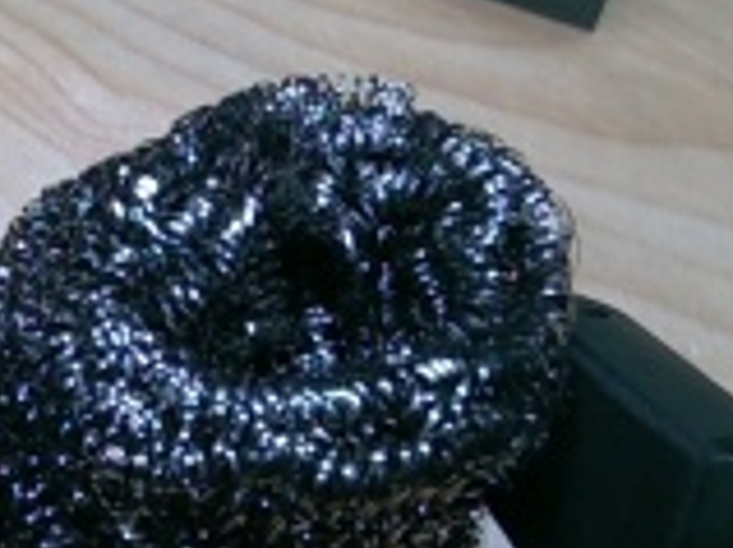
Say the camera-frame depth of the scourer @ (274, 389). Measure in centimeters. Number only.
7.4
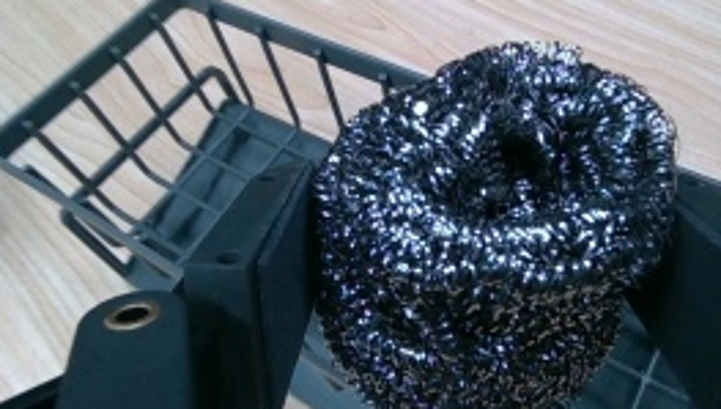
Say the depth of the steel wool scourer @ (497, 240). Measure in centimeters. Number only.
7.2
